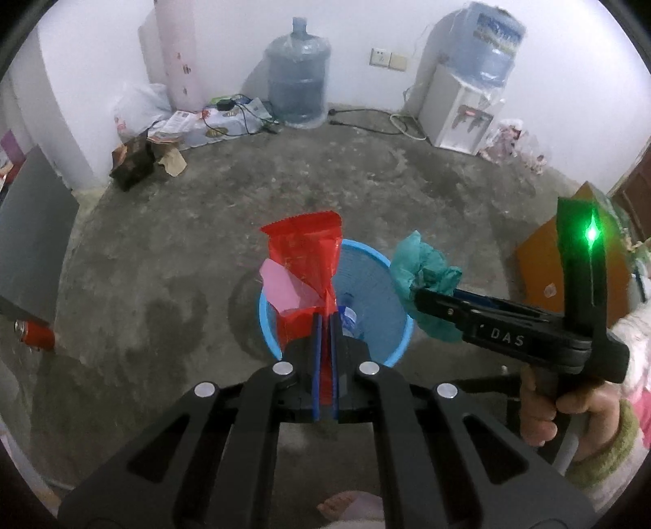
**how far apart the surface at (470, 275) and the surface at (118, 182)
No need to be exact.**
131 cm.

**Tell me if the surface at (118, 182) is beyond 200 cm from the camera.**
No.

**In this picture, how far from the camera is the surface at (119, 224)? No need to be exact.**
64 cm.

